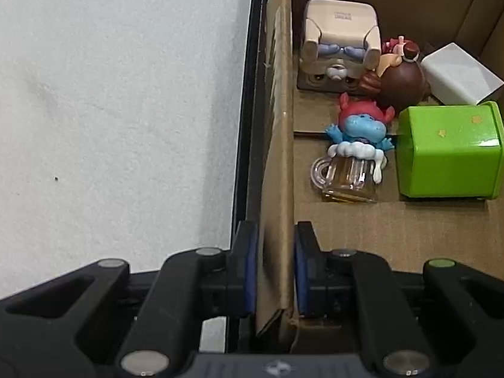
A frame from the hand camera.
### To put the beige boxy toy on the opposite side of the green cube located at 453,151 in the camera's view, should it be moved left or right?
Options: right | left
right

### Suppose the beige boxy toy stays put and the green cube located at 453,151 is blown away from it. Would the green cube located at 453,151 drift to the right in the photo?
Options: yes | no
yes

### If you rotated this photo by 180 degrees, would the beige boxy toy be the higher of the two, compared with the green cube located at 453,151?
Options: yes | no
no

